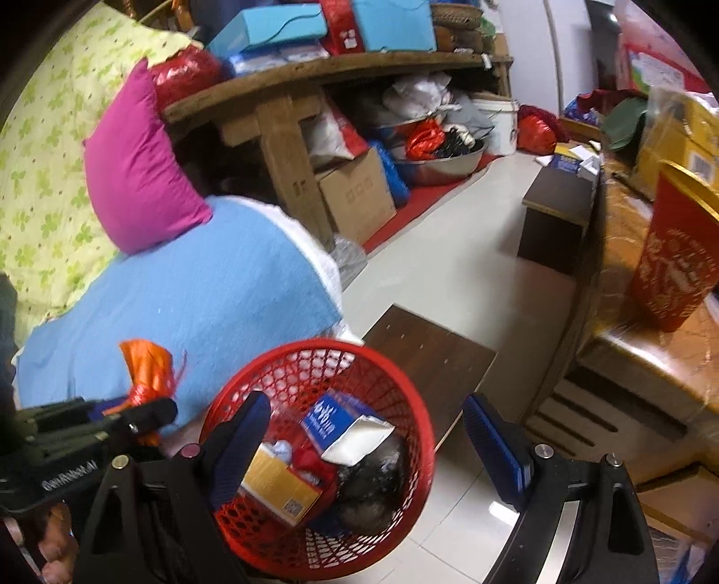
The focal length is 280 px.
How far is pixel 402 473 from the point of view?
0.740ft

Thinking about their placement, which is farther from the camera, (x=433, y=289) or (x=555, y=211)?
(x=433, y=289)

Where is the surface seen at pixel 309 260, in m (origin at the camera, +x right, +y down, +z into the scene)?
(-0.071, -0.074, 0.353)

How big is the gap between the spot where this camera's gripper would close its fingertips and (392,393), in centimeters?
14.2

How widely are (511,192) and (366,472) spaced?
125.7 centimetres

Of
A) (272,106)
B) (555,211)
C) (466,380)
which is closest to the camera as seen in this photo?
(466,380)

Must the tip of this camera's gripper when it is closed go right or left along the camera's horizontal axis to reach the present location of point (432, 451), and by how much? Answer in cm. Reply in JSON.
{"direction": "right", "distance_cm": 5.3}

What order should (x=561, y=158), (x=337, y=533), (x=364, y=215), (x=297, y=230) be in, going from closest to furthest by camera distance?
(x=337, y=533) → (x=297, y=230) → (x=364, y=215) → (x=561, y=158)

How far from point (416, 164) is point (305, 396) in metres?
1.08

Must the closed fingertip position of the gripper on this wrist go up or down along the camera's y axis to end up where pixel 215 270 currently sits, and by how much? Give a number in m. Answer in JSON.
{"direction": "up", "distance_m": 0.099}

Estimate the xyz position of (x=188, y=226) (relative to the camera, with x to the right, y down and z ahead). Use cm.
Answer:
(-33.2, -17.1, 42.7)

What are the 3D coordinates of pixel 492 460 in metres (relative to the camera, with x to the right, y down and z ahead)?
(0.043, 0.048, 0.077)

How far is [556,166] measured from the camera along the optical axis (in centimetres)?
104.4

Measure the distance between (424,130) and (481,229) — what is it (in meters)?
0.49

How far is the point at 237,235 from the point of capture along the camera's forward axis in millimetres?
373

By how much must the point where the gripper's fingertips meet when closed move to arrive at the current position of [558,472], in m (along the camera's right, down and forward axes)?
(0.055, 0.008, -0.074)

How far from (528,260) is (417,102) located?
2.387 feet

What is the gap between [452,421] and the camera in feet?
1.09

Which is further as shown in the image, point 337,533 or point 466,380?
point 466,380

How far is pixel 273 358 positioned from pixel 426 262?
679 millimetres

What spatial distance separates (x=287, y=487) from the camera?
0.21 metres

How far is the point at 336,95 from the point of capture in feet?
2.98

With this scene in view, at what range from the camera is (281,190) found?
60.3 cm

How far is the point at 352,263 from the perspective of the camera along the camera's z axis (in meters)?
0.86

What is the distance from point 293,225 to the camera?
0.42 meters

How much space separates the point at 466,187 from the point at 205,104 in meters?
1.12

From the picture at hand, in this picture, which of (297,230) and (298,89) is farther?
(298,89)
